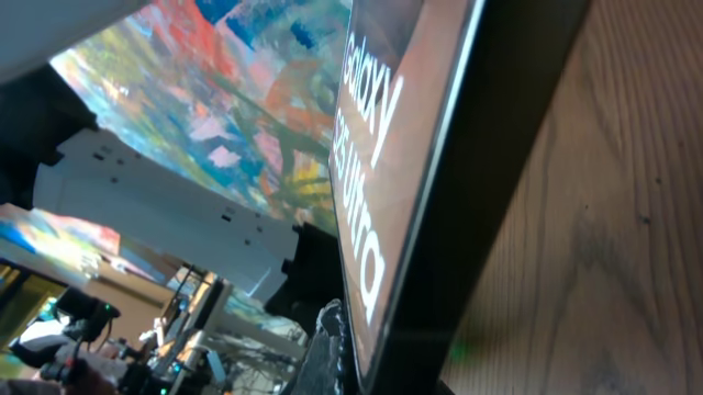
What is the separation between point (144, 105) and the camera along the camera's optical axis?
115.6 centimetres

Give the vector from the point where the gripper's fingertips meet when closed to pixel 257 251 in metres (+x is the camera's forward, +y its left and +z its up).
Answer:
(0.207, 0.076, -0.012)

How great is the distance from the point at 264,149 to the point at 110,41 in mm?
512

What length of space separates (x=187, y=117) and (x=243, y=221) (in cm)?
97.9

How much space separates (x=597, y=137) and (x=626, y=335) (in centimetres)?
17.8

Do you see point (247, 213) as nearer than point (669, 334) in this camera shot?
No

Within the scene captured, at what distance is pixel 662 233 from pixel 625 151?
0.270ft

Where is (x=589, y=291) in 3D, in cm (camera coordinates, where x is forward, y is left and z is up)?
(25.7, -17.6, -7.0)

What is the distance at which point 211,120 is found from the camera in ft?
3.687

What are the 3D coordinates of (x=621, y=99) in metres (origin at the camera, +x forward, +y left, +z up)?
(0.318, -0.246, 0.087)

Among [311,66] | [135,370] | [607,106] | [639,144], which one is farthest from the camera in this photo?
[135,370]

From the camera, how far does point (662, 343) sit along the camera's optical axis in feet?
0.677

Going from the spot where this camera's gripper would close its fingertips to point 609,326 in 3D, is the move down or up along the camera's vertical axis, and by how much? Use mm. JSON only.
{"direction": "down", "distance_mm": 52}

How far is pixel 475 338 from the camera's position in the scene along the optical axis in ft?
1.048

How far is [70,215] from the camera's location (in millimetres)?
261

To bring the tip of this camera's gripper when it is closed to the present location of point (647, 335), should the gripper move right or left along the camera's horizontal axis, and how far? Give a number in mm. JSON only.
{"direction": "right", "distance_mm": 182}

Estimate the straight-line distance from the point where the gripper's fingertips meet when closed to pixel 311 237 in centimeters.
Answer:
24.6

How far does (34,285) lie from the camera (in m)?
4.682

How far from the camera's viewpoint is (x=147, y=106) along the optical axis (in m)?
1.157

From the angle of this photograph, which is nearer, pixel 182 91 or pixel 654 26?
pixel 654 26

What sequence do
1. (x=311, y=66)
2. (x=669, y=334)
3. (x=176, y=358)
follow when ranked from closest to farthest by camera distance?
(x=669, y=334), (x=311, y=66), (x=176, y=358)

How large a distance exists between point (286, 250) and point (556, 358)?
0.224m

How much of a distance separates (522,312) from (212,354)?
1.259 m

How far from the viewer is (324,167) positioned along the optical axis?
114.7cm

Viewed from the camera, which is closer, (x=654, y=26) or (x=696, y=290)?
(x=696, y=290)

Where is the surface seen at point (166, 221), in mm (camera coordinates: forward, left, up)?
(278, 142, -20)

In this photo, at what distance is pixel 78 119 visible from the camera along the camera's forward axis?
285 mm
